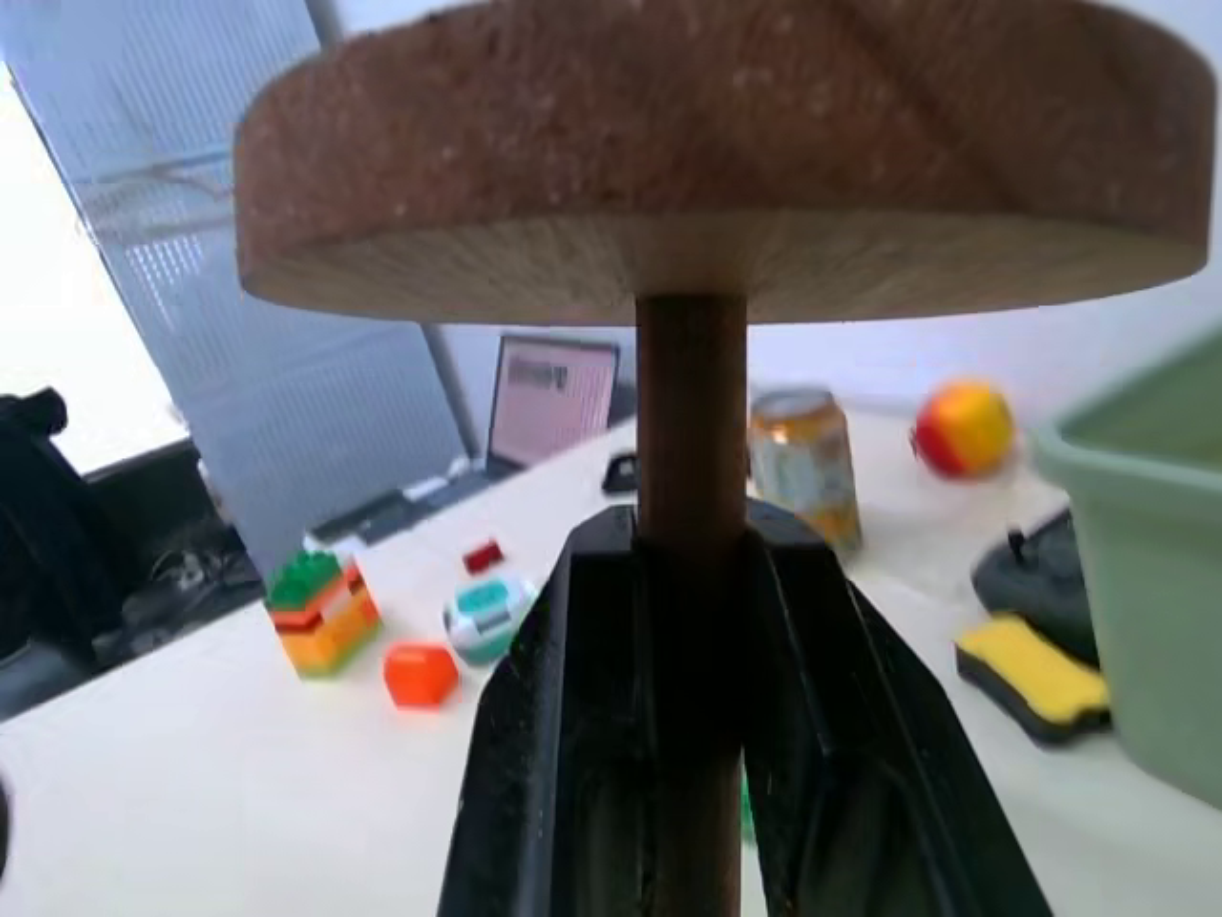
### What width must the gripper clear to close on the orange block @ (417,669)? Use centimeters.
approximately 4.8 centimeters

